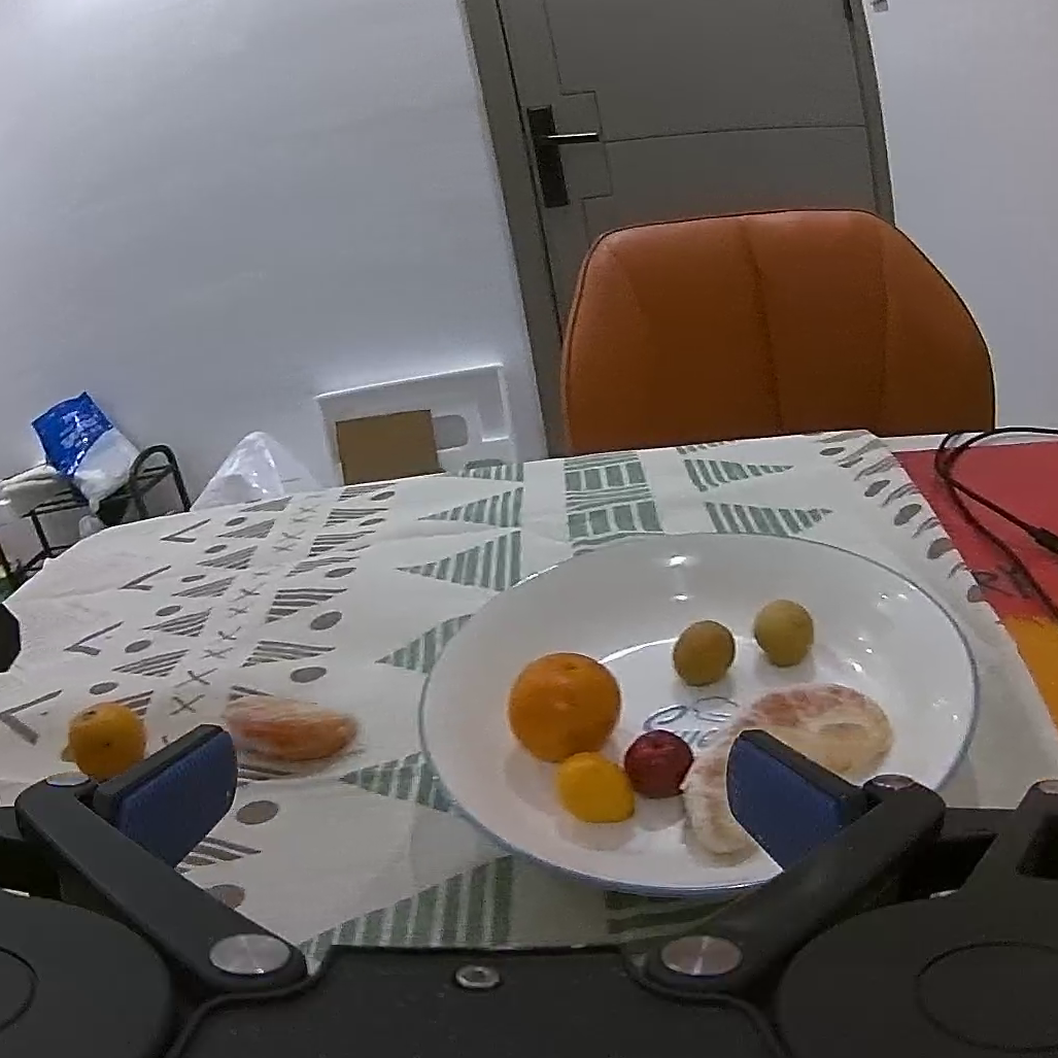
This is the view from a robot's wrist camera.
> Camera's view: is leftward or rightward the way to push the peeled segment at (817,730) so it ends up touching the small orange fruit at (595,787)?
Leftward
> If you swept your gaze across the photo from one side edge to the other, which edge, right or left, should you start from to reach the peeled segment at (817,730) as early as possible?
Right
